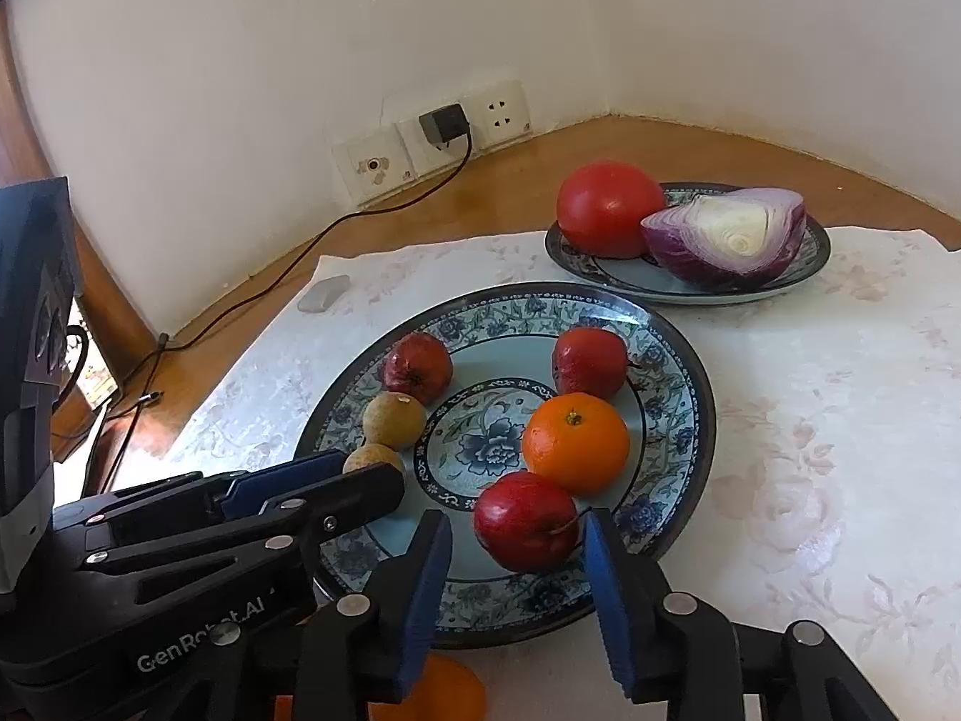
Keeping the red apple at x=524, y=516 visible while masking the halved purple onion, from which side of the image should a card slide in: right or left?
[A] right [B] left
[A] right
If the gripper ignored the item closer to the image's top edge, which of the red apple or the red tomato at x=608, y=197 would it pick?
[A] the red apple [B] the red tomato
[A] the red apple
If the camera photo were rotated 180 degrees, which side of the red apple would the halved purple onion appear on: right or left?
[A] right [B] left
[B] left
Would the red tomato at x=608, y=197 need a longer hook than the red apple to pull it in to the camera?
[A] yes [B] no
[A] yes
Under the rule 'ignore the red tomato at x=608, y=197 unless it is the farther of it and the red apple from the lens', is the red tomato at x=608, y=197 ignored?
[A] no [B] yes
[A] no
